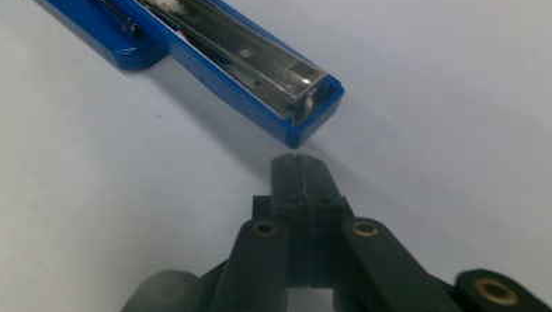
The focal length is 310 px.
[request] Which is nearer to the camera, would you say: point (370, 89) or point (13, 241)?
[A] point (13, 241)
[B] point (370, 89)
[reply] [A] point (13, 241)
[request] Work out how far point (523, 65) is from the camera's viewpoint.
[A] 7.3 centimeters
[B] 14.9 centimeters
[reply] [B] 14.9 centimeters
[request] Give the depth of point (18, 214) relative to the camera.
[A] 21.3 centimeters
[B] 10.7 centimeters
[C] 5.4 centimeters
[reply] [B] 10.7 centimeters
[request] Which of these is closer to the viewer: point (377, 228) or point (276, 152)?
[A] point (377, 228)
[B] point (276, 152)
[reply] [A] point (377, 228)
[request] does point (101, 194) exceed 30 centimeters in distance from the camera
[A] Yes
[B] No
[reply] [B] No
[request] Could you tell me how far apart point (377, 228) and point (523, 65) really are?
[A] 8.4 centimeters
[B] 36.8 centimeters
[C] 22.5 centimeters
[D] 13.7 centimeters
[reply] [D] 13.7 centimeters
[request] how far apart point (18, 214) and point (101, 194)
[reply] 2.9 centimeters
[request] For the log: distance between point (370, 89) and point (13, 241)?
[A] 32.3 centimeters
[B] 15.1 centimeters
[C] 68.9 centimeters
[reply] [B] 15.1 centimeters
